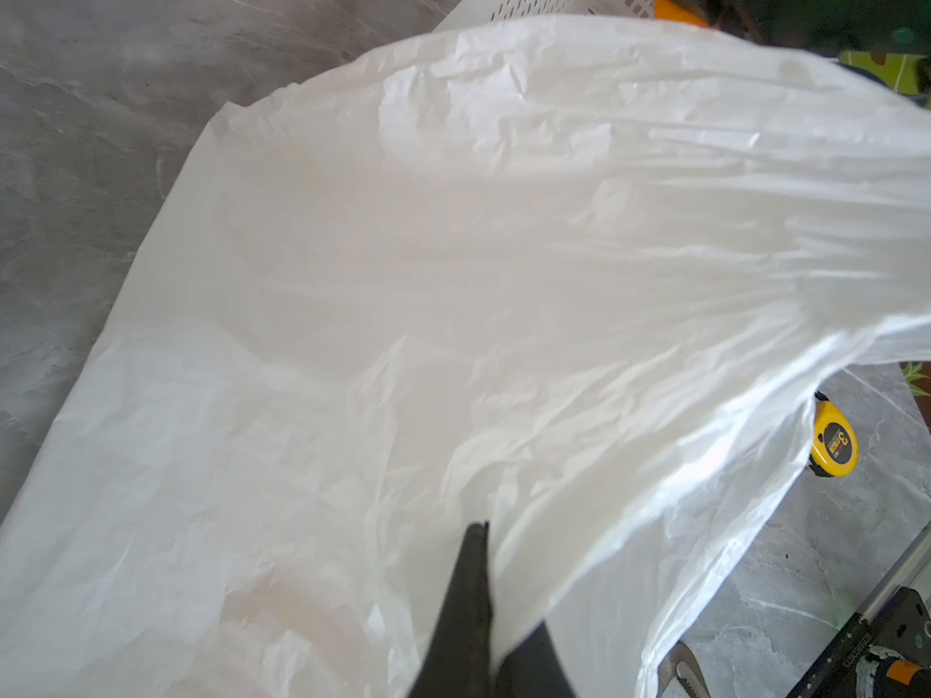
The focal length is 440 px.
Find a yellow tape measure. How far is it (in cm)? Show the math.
Pixel: (835, 448)
Edges: (832, 477), (838, 409)
Apparent size = sqrt((838 - 832)^2 + (477 - 409)^2) = 68 px
Physical size ≈ 6.0 cm
Depth = focal length * physical size / apparent size = 440 * 6.0 / 68 = 38.8 cm
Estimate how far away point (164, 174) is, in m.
0.284
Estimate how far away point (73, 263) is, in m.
0.257
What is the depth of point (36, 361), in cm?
24.2
